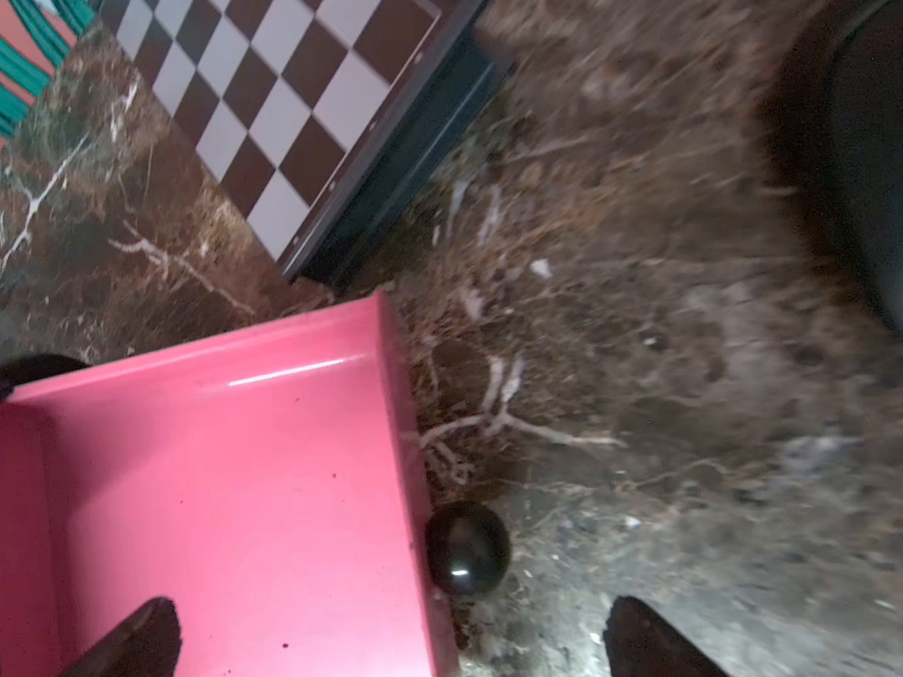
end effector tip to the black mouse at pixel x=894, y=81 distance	174 millimetres
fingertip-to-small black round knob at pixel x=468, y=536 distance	52 millimetres
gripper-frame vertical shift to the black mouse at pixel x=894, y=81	up 101 millimetres
